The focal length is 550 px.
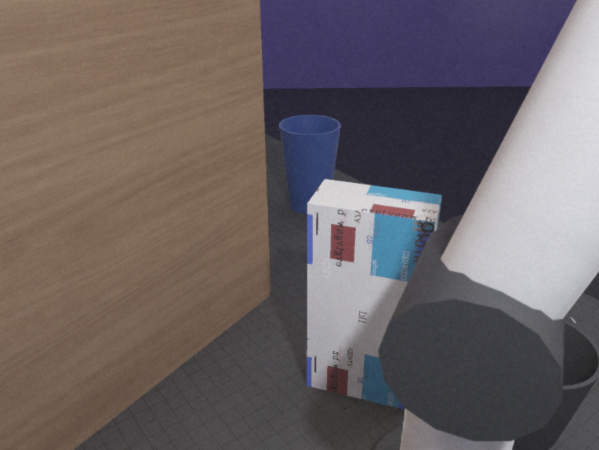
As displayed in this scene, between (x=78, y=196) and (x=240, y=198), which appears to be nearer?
(x=78, y=196)

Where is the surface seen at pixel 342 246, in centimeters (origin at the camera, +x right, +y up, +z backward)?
(3.0, -1.5, -38.0)

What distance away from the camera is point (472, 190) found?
86.23 inches

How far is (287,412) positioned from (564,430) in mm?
213

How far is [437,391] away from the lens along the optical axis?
0.829 ft

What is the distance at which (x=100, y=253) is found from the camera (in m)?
0.372

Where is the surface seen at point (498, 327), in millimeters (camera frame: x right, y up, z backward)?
(82, -42, -224)

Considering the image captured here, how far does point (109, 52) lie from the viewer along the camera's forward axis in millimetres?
334

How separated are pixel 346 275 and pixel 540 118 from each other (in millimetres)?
209

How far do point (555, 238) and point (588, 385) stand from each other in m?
0.195

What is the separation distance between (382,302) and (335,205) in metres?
0.081

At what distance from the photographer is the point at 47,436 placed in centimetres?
38.0

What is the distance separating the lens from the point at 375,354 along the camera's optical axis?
1.364 feet

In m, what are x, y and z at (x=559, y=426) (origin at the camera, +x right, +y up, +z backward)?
(0.181, -0.139, -0.379)

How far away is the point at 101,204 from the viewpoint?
0.361 metres

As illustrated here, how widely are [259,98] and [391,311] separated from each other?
0.682 ft

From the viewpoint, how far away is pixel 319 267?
0.394 metres

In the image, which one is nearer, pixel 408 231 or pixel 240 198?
pixel 408 231

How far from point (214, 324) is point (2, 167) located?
9.84 inches

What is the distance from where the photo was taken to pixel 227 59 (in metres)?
0.418
